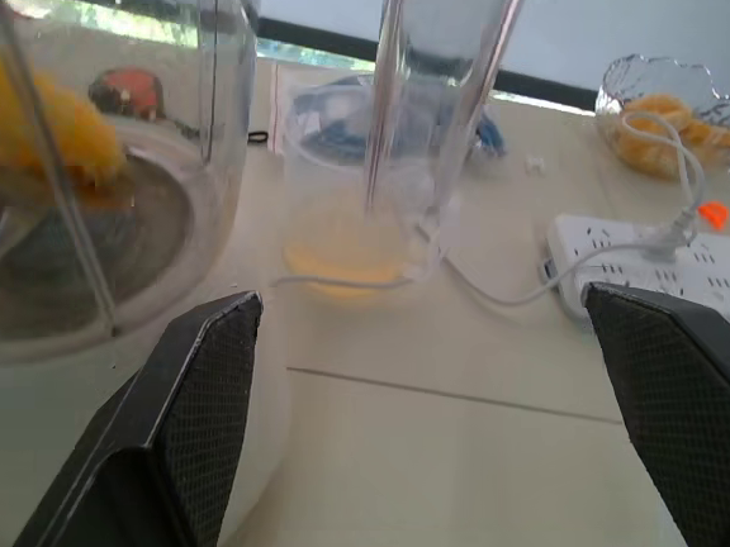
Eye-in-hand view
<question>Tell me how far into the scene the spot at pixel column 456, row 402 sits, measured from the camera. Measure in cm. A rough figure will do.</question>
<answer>31 centimetres from the camera.</answer>
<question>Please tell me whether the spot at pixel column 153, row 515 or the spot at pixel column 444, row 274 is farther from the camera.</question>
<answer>The spot at pixel column 444, row 274.</answer>
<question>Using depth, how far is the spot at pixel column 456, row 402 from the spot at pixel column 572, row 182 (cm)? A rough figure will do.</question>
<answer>roughly 29 centimetres</answer>
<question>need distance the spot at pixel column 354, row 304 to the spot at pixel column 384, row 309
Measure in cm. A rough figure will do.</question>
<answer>Just about 2 centimetres.</answer>
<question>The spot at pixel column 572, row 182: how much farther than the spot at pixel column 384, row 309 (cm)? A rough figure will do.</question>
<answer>The spot at pixel column 572, row 182 is farther by 15 centimetres.</answer>
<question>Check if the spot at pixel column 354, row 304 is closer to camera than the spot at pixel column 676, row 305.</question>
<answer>No.</answer>
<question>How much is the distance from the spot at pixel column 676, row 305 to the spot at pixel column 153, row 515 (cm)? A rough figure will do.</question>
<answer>approx 8 centimetres</answer>
